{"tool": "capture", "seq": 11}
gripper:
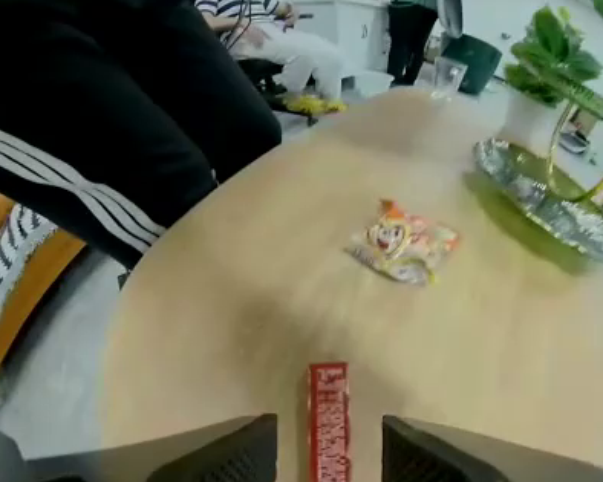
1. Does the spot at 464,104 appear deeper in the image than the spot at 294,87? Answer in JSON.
{"estimate": false}
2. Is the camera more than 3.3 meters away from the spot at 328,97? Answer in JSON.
{"estimate": false}
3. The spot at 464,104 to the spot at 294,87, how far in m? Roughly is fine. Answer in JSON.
{"estimate_m": 0.9}
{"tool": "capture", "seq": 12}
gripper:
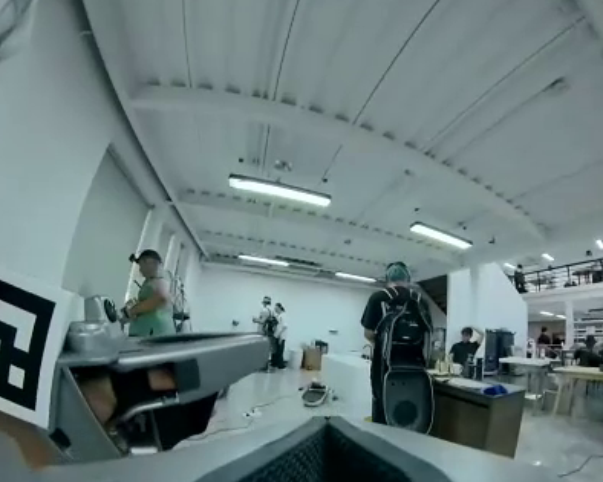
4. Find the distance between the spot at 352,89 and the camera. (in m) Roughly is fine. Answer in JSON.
{"estimate_m": 1.8}
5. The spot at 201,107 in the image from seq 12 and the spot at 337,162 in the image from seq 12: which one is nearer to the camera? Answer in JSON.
{"estimate": "spot at 201,107 in the image from seq 12"}
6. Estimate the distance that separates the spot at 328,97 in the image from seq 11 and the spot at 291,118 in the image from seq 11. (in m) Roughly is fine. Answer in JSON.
{"estimate_m": 0.3}
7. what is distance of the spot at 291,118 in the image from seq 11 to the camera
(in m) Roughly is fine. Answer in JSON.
{"estimate_m": 1.6}
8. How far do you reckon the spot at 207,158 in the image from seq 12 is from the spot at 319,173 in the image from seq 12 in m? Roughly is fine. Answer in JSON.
{"estimate_m": 1.4}
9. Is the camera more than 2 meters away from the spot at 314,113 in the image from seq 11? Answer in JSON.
{"estimate": false}
